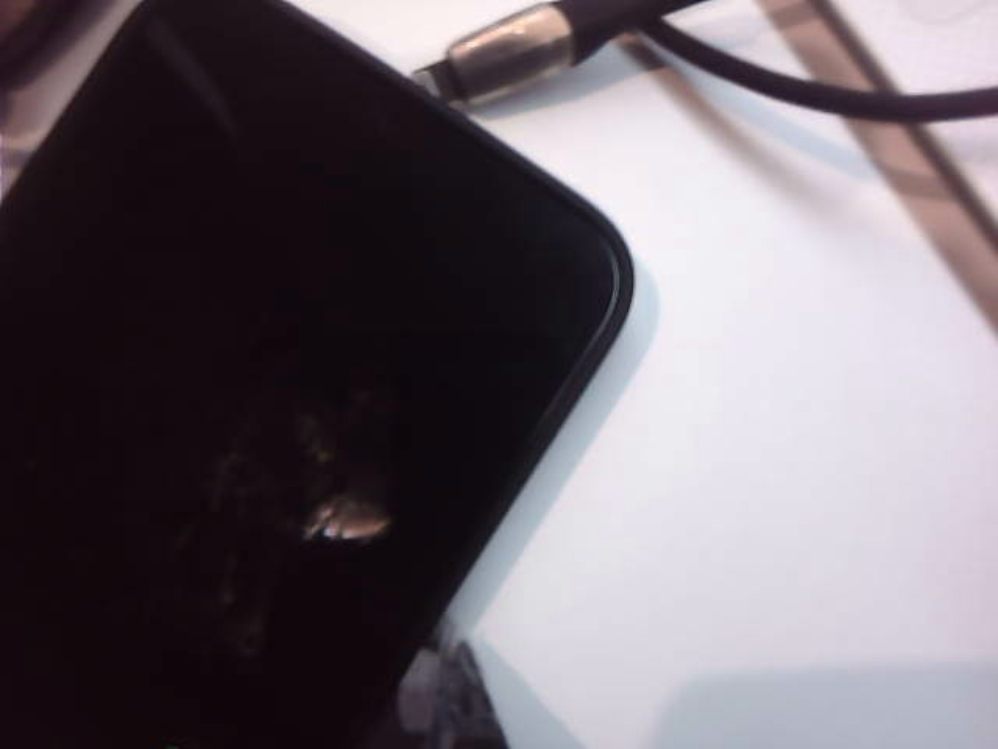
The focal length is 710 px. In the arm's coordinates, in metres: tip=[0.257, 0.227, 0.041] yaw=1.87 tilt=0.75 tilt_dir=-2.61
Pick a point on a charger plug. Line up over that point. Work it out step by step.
Charger plug: at (509, 53)
Going straight down, the gripper lands at: (465, 633)
Error right in the image ≈ 0.007 m
Error up in the image ≈ 0.088 m
Image right, in the arm's axes = (cos(yaw), sin(yaw)) = (cos(1.87), sin(1.87)) = (-0.295, 0.956)
Image up, in the arm's axes = (-sin(yaw), cos(yaw)) = (-0.956, -0.295)
Move = error right · image right + error up · image up = 0.007 · (-0.295, 0.956) + 0.088 · (-0.956, -0.295) = (-0.086, -0.019) m
Goal = tip + move = (0.257, 0.227) + (-0.086, -0.019) = (0.171, 0.208) m
Length of the move = √((-0.086)² + (-0.019)²) = 0.088 m
Already lined up (within 0.02 m)? 0.088 ≥ 0.02, so no
